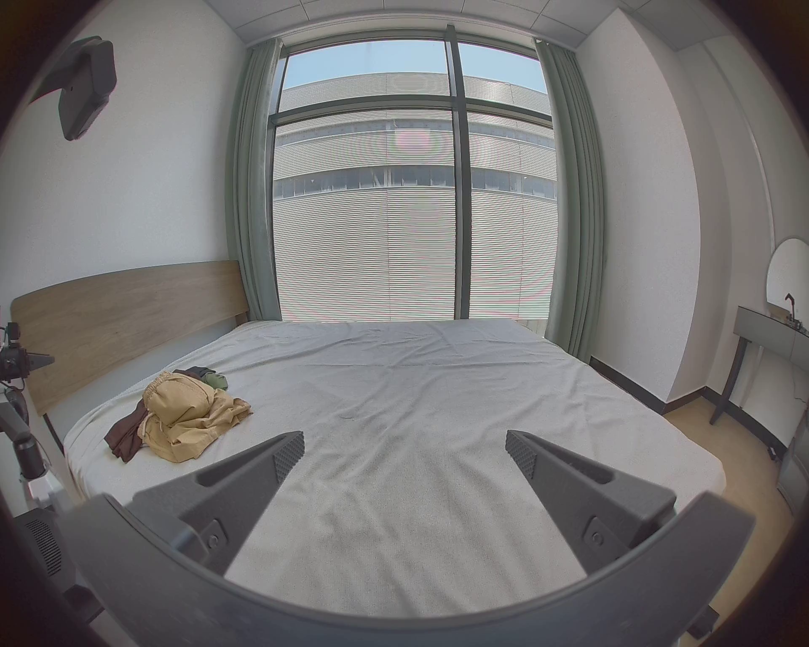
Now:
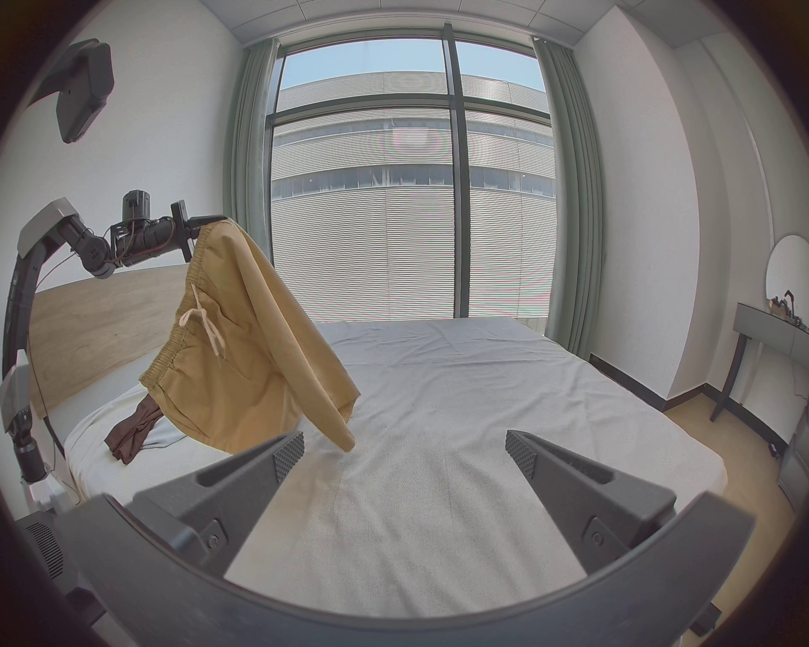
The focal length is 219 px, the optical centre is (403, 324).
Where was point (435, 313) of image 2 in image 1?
[436, 314]
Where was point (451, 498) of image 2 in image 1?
[449, 499]
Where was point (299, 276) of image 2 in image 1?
[300, 276]
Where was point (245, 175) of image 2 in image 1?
[247, 174]
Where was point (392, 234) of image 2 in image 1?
[394, 235]
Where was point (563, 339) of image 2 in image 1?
[563, 341]
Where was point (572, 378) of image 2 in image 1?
[572, 380]
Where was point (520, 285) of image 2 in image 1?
[520, 287]
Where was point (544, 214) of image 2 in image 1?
[545, 216]
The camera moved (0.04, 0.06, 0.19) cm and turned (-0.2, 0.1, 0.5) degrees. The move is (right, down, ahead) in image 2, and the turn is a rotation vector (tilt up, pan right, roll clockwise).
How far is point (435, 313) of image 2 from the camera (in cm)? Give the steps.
Match in image 1: (436, 314)
Lens distortion: small
Corrected for the turn = (436, 314) rotated by (0.2, -0.1, -0.5) degrees = (436, 313)
Disparity in x = 436 - 435 = 1 px, too small to triangulate
Estimated depth: about 161.9 cm
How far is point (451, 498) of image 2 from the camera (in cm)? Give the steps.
Match in image 1: (449, 499)
Lens distortion: too large to triangulate
Estimated depth: about 30.9 cm
